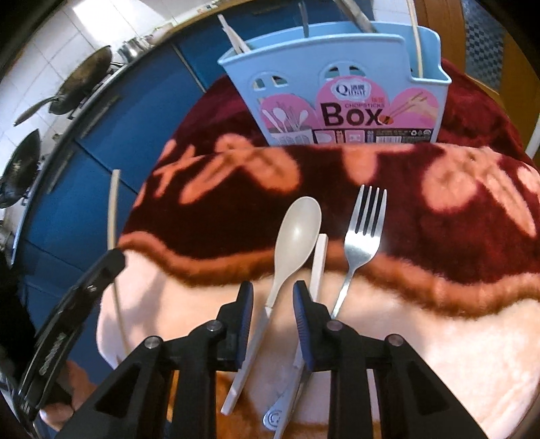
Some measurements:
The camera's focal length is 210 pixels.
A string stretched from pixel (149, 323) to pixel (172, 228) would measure 103 mm.
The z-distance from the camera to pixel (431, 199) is 120 mm.
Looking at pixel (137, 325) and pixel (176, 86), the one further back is pixel (176, 86).
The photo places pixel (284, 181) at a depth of 173 mm.
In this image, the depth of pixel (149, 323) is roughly 165 mm.
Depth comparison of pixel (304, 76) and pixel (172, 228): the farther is pixel (172, 228).
